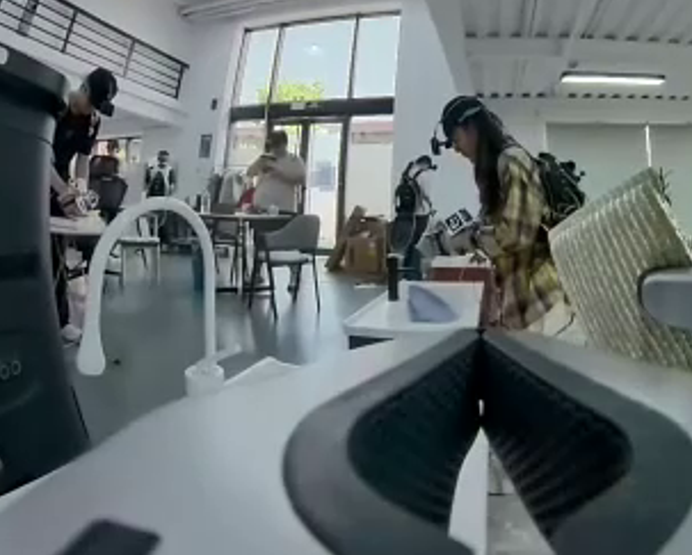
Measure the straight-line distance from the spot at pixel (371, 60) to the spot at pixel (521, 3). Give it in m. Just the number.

3.91

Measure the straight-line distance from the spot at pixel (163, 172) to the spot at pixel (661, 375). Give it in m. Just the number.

6.62

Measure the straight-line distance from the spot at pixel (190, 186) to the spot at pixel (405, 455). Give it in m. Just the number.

6.96

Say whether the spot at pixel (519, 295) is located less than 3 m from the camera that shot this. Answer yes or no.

yes

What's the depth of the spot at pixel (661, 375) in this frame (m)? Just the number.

0.06

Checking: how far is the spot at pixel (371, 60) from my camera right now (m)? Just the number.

5.40

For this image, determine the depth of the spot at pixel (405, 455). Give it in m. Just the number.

0.08

